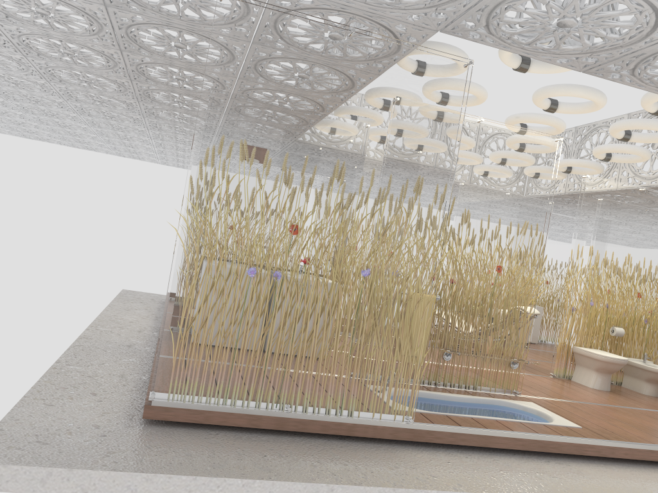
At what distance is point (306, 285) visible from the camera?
3773mm

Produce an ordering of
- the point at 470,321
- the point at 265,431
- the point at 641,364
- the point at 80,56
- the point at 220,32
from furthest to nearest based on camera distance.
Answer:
1. the point at 641,364
2. the point at 80,56
3. the point at 470,321
4. the point at 265,431
5. the point at 220,32

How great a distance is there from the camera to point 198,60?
5.75 meters

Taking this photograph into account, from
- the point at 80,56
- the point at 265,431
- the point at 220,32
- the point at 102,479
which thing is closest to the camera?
the point at 102,479

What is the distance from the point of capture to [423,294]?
3987 mm

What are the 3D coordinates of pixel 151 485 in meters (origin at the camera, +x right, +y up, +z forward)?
(-0.91, -1.22, 2.91)

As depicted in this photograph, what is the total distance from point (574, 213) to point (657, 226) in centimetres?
496

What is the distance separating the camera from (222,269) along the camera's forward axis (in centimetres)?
363

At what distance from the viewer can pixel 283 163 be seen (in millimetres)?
3707

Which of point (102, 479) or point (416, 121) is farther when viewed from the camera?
point (416, 121)

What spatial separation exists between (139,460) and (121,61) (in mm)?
4771

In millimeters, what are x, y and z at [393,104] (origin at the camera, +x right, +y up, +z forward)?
(440, 970, 3884)

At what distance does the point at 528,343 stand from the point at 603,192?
2765 millimetres

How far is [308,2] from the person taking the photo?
4.00 metres

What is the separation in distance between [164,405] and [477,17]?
3449mm

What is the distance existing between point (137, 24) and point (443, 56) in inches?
109

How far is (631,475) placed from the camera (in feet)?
13.9

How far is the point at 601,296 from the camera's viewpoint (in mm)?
7320

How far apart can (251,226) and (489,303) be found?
2.85 meters

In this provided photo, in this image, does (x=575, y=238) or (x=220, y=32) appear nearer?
(x=220, y=32)

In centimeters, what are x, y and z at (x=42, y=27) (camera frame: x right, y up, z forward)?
(-279, 213, 555)

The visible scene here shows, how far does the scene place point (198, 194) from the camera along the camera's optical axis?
11.7 ft

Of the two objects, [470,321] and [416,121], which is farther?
[470,321]
